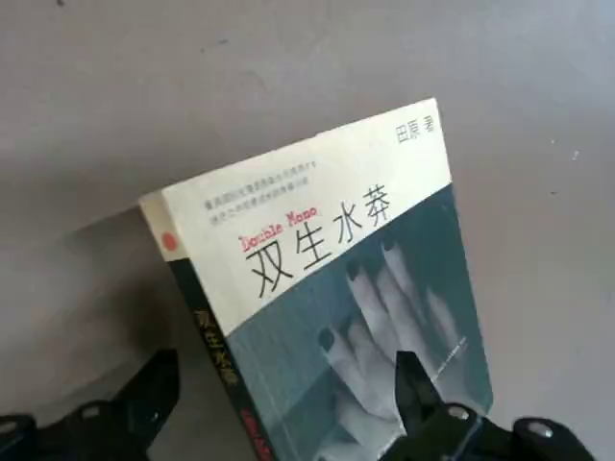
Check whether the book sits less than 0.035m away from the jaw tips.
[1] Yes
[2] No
2
